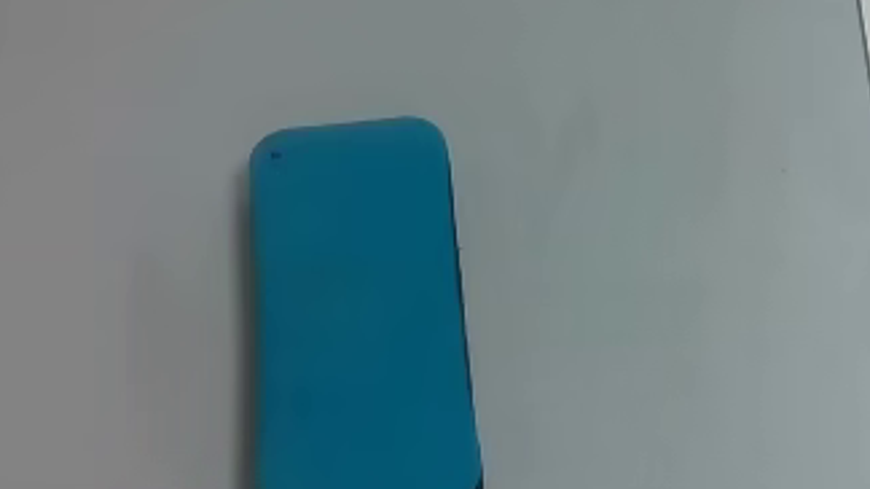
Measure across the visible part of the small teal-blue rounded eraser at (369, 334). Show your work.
Actual span ≈ 4.8 cm
Opposite edges: (254, 346), (463, 325)
Span in pixels = √((463 − 254)² + (346 − 325)²) = 210 px
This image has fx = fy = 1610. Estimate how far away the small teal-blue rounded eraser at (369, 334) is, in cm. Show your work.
Distance = focal length × actual span ÷ span in pixels = 1610 × 4.8 ÷ 210 = 36.8 cm
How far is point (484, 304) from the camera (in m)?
0.409
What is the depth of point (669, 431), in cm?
39.1
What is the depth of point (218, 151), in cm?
43.0
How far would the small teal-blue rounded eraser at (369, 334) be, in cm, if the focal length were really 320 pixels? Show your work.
Distance = focal length × actual span ÷ span in pixels = 320 × 4.8 ÷ 210 = 7.3 cm
